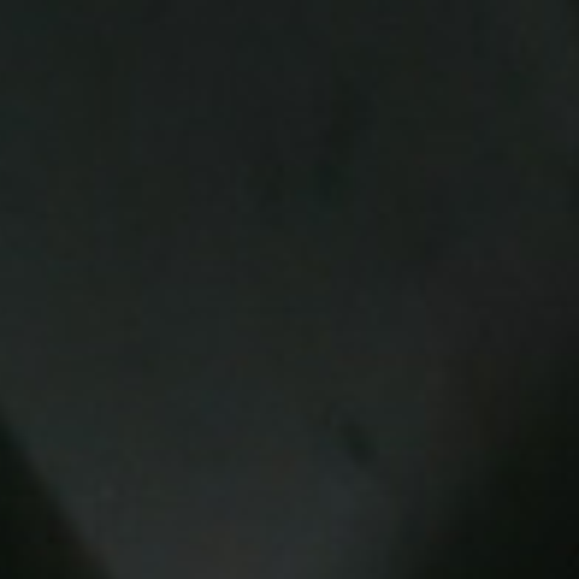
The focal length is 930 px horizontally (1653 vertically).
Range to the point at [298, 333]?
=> It's about 0.208 m away.
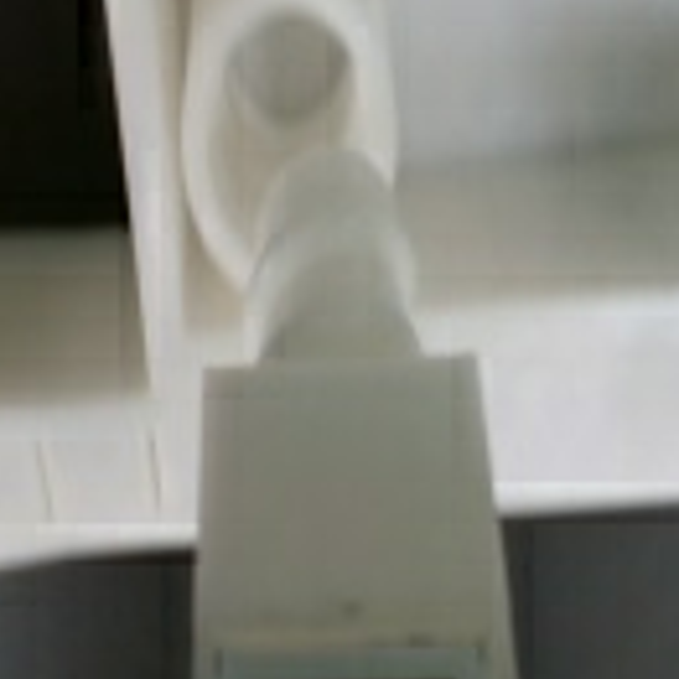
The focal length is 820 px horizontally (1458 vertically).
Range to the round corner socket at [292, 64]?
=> It's about 0.148 m away.
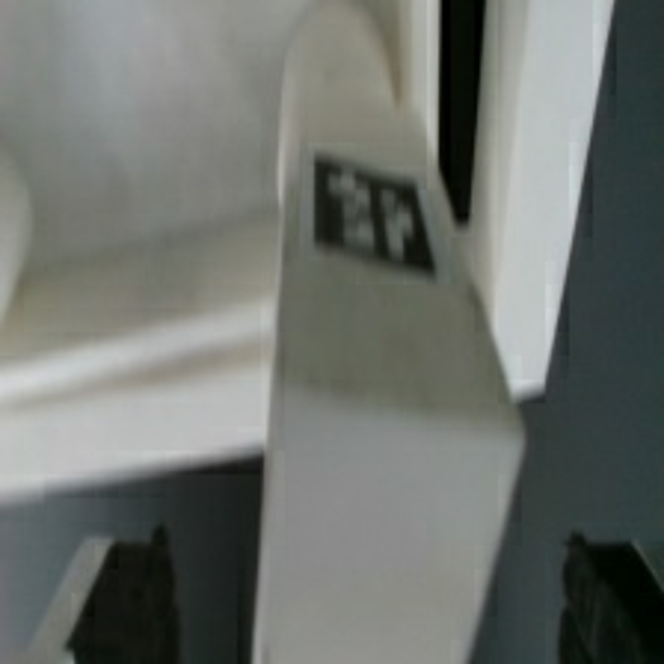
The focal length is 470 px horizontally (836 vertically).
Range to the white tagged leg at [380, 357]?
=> It's about 0.061 m away.
